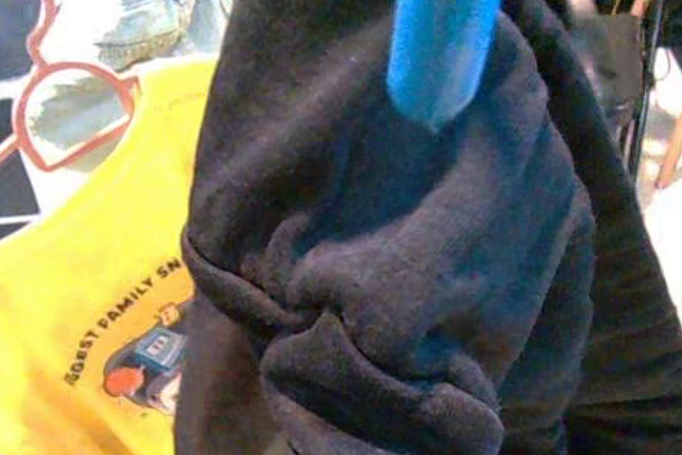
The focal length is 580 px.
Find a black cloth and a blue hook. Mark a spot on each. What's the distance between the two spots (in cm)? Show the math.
Black cloth: pixel (412, 316), depth ≈ 7.1 cm
Blue hook: pixel (448, 29), depth ≈ 6.4 cm
Offset in the image plane ≈ 3.3 cm
Depth offset = 7.1 − 6.4 = 0.7 cm
Straight-line distance = √(offset in the image plane² + depth offset²) = √(3.3² + 0.7²) = 3.4 cm
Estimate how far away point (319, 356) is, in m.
0.074
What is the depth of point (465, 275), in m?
0.076
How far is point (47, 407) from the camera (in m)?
0.462
